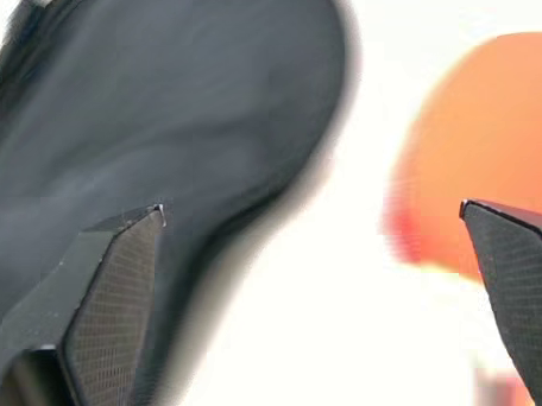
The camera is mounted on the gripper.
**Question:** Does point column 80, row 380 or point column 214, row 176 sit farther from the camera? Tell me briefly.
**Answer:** Point column 214, row 176 is the farther one.

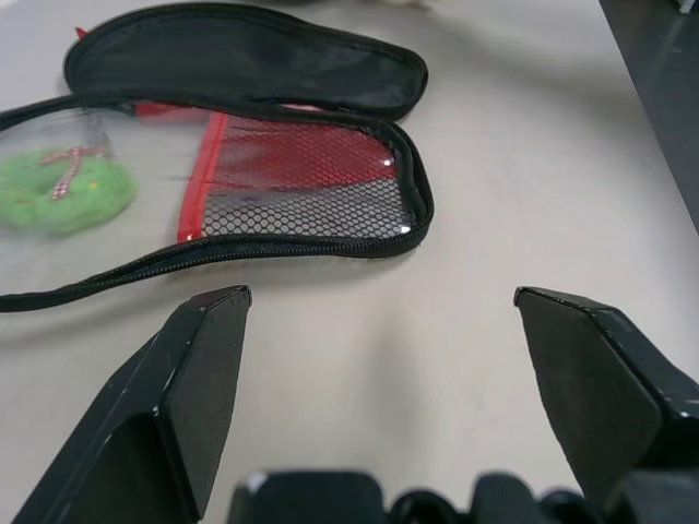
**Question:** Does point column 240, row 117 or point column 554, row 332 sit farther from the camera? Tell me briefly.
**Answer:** Point column 240, row 117 is the farther one.

